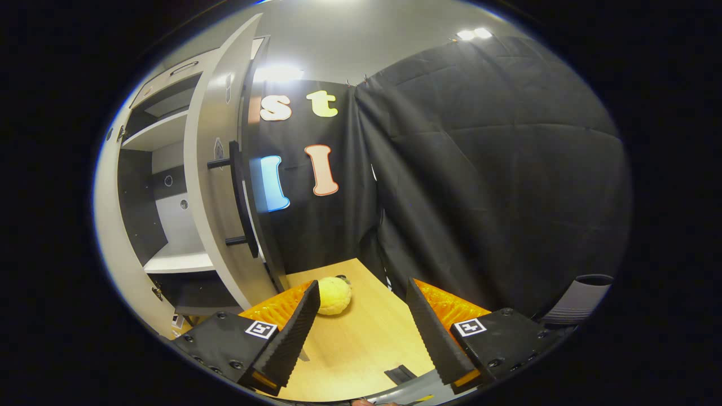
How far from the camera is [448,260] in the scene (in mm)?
686

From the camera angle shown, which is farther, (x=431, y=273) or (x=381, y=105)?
(x=381, y=105)

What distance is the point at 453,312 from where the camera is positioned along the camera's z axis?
3.19 inches

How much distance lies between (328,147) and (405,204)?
22.17 inches

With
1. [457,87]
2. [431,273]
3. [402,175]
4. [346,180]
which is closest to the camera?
[457,87]

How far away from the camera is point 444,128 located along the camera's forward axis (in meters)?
0.631

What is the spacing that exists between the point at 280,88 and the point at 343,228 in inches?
41.95

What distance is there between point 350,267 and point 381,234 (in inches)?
11.79

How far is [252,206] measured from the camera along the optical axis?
32.5 centimetres

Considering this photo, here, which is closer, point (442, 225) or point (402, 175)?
point (442, 225)

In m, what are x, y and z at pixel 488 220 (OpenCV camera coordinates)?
(0.472, 0.055, 0.540)

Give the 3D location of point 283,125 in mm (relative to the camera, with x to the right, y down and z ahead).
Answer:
(-413, -490, 793)

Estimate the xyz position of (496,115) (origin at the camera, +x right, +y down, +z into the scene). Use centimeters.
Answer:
(49.8, -38.2, 43.3)

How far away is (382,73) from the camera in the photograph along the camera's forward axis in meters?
0.838

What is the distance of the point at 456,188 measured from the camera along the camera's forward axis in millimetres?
639

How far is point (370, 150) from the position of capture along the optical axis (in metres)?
1.025

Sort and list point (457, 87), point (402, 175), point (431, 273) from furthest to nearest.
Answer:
1. point (402, 175)
2. point (431, 273)
3. point (457, 87)

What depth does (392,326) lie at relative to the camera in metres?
0.496

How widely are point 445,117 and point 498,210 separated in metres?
0.480

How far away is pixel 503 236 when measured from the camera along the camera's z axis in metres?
0.494

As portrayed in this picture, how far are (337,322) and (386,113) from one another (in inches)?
45.77

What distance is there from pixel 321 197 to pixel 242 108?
69.6 cm

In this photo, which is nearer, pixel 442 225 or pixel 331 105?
pixel 442 225
